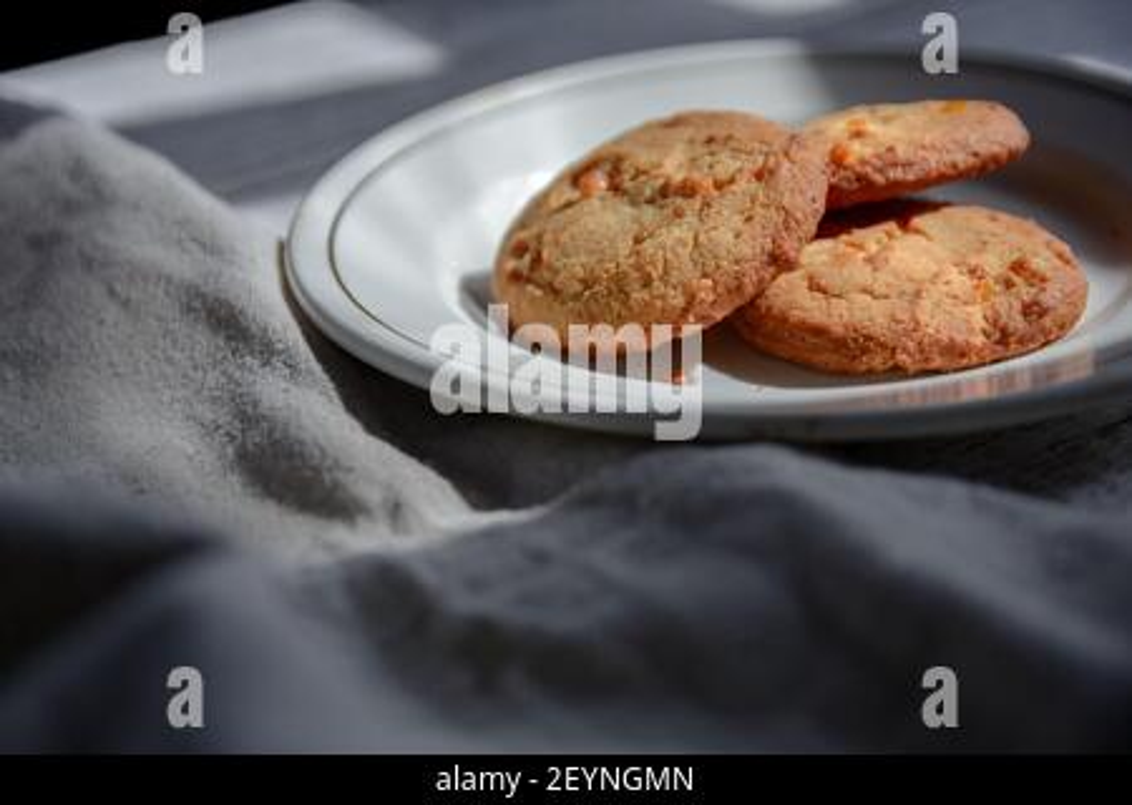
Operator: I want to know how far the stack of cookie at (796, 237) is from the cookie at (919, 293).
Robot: 2.8 cm
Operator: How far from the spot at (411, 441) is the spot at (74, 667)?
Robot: 10.5 cm
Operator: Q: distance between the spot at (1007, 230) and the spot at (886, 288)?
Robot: 3.9 cm
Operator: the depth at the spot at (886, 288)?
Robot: 45.8 cm
